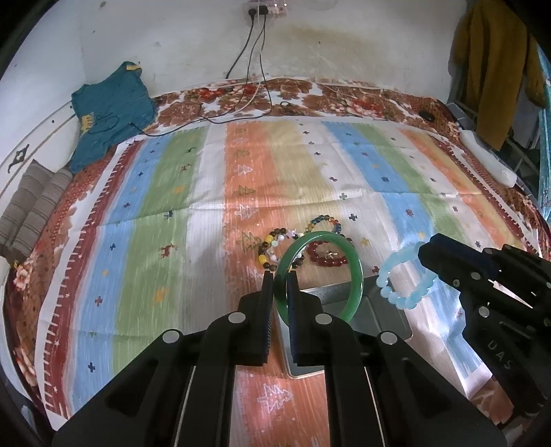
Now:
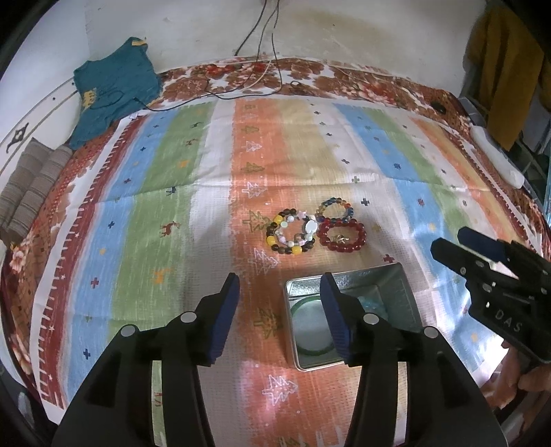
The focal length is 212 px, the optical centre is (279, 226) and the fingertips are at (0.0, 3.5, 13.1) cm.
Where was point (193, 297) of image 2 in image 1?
[191, 315]
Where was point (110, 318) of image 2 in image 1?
[113, 334]
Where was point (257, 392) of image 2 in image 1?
[252, 400]
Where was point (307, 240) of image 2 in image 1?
[297, 257]
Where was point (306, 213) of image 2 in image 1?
[295, 232]
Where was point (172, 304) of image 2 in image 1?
[171, 321]
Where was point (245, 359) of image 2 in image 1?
[240, 369]
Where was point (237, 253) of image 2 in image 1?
[231, 272]
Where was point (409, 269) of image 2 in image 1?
[399, 279]
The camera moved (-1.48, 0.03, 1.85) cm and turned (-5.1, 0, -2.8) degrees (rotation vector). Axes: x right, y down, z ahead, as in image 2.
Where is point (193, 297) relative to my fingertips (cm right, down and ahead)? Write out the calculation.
In image 1: (191, 315)
Lens distortion: too large to triangulate
Depth by eye ≈ 23.7 cm
Right of the camera ≈ -10.6 cm
Down from the camera ≈ 8.7 cm
Offset = (right, down, depth) - fingertips = (-10.6, 8.7, 23.7) - (0.0, 3.5, 13.1) = (-10.6, 5.2, 10.6) cm
If I closed now, would that point be between the fingertips? no
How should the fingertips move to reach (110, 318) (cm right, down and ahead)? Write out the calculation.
In image 1: (113, 334)
Lens distortion: too large to triangulate
Depth by eye ≈ 20.0 cm
Right of the camera ≈ -23.2 cm
Down from the camera ≈ 12.7 cm
Offset = (right, down, depth) - fingertips = (-23.2, 12.7, 20.0) - (0.0, 3.5, 13.1) = (-23.2, 9.2, 6.9) cm
If I closed now, would that point be between the fingertips? no
